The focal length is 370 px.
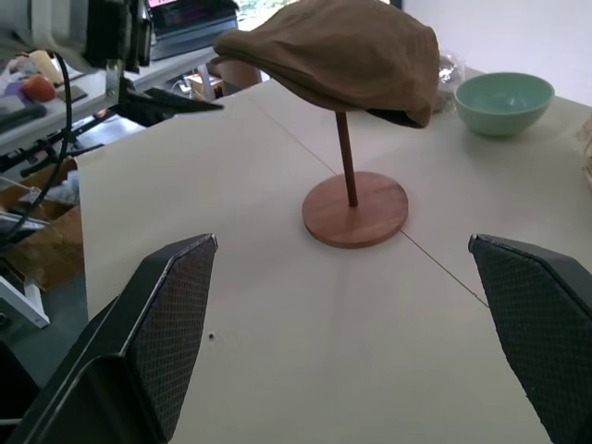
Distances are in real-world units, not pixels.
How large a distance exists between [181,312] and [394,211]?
0.420m

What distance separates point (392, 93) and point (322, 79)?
68mm

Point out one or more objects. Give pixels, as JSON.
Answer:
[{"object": "bowl", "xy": [505, 102]}]

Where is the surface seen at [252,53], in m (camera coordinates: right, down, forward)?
(-0.033, -0.146, 0.316)

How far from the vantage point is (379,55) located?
0.323 metres

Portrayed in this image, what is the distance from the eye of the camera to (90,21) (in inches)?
10.62

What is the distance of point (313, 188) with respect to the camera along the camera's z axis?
1.805ft

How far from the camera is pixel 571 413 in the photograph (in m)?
0.067

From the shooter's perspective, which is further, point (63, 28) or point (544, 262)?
point (63, 28)

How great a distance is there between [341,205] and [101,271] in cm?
34.5

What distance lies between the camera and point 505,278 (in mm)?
87

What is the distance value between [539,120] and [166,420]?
26.63 inches

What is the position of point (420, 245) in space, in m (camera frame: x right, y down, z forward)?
(0.152, 0.029, 0.431)

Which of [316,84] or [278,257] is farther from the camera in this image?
[278,257]

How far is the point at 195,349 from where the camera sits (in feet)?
0.277

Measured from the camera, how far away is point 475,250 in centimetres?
10.2

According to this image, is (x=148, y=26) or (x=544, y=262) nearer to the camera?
(x=544, y=262)

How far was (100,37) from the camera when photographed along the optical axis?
0.911ft
